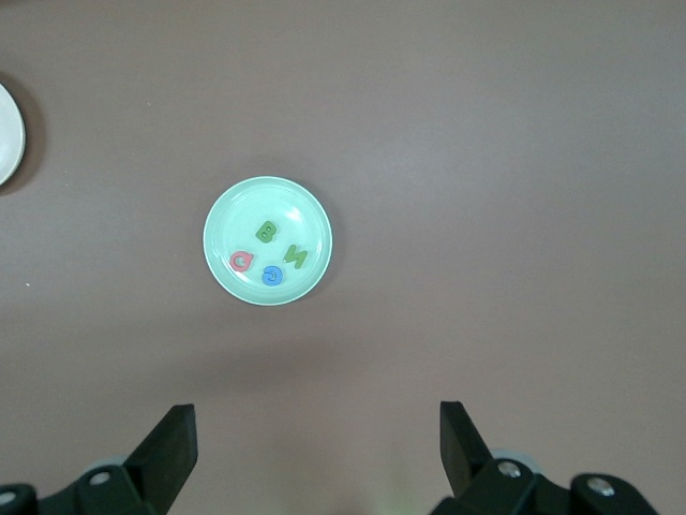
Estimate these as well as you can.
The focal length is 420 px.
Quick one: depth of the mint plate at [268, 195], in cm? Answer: 65.0 cm
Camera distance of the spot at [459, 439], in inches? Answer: 4.8 in
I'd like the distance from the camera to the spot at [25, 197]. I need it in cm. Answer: 65.6 cm
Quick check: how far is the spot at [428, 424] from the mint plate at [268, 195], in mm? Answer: 456 mm
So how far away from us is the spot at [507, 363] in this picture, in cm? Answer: 67.7 cm
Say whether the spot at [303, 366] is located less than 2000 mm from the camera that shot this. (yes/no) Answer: Yes
